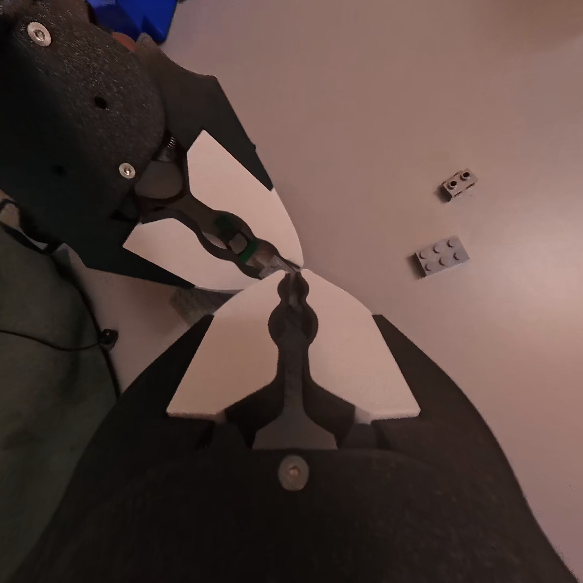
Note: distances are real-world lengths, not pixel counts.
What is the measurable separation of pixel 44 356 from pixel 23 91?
7.79 inches

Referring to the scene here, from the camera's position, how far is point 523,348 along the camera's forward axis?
0.467 feet

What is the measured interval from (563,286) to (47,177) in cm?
24.7

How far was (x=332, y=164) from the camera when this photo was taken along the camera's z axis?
0.19m

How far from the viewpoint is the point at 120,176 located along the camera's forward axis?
0.356 feet

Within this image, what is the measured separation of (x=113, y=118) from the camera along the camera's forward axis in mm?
99

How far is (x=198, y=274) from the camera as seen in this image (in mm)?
144

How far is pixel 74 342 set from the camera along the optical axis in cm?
23.1

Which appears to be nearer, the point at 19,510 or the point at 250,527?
the point at 250,527

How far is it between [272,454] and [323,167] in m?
0.19

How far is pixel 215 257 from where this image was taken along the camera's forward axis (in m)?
0.14

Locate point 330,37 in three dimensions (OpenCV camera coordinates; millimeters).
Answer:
(31, -199, 202)

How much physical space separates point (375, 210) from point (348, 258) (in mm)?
37

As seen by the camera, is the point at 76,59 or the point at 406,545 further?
the point at 76,59

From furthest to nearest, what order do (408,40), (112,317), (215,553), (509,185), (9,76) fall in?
(112,317)
(408,40)
(509,185)
(9,76)
(215,553)

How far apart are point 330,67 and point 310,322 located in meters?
0.21

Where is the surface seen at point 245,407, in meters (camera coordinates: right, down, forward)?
(-0.011, 0.029, 0.066)

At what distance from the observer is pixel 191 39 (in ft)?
0.84

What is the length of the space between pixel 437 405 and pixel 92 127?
5.80 inches

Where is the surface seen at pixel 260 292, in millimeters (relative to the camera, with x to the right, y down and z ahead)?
(-13, 0, 108)

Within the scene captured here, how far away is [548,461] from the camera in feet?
0.44

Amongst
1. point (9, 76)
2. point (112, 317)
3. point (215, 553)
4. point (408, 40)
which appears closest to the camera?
point (215, 553)

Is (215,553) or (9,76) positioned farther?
(9,76)
